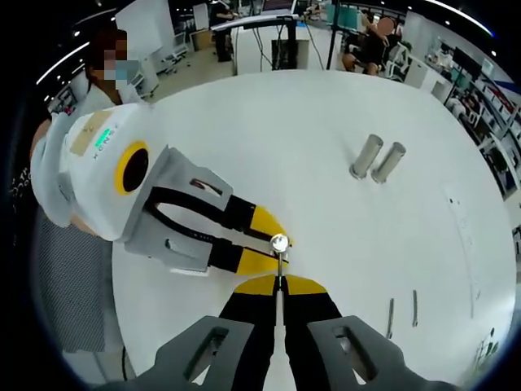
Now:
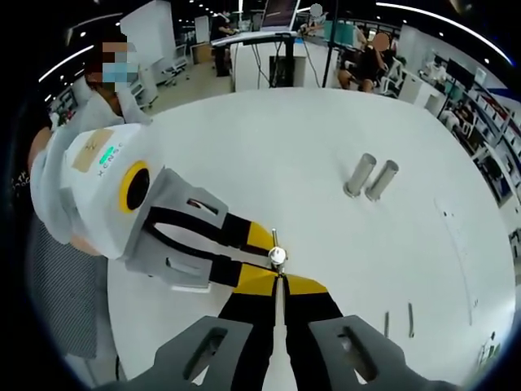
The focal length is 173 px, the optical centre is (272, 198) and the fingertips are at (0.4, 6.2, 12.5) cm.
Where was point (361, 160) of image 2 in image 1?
[368, 141]
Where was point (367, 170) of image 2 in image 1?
[373, 151]
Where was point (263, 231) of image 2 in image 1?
[267, 215]
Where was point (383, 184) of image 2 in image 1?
[390, 166]
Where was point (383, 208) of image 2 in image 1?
[389, 191]
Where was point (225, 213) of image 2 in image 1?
[229, 195]
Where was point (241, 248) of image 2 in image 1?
[244, 232]
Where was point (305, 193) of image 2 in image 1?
[310, 174]
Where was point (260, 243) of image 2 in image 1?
[264, 227]
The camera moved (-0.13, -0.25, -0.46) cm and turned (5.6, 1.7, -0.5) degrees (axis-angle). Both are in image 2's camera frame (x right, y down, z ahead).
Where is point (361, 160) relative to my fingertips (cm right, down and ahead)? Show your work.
Same point in image 1: (368, 141)
Lens distortion: too large to triangulate
Depth ≈ 18.5 cm
Right of the camera ≈ 10.9 cm
Down from the camera ≈ -4.6 cm
Offset = (right, down, depth) - fingertips = (10.9, -4.6, 18.5) - (0.4, 6.2, 12.5) = (10.5, -10.8, 6.0) cm
If I closed now, would that point be between the fingertips? no
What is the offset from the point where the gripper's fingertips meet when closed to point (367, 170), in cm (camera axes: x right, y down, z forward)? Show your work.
Same point in image 1: (373, 151)
Lens distortion: too large to triangulate
Depth ≈ 18.3 cm
Right of the camera ≈ 11.4 cm
Down from the camera ≈ -3.4 cm
Offset = (right, down, depth) - fingertips = (11.4, -3.4, 18.3) - (0.4, 6.2, 12.5) = (11.0, -9.6, 5.8) cm
If I closed now, would that point be between the fingertips? no
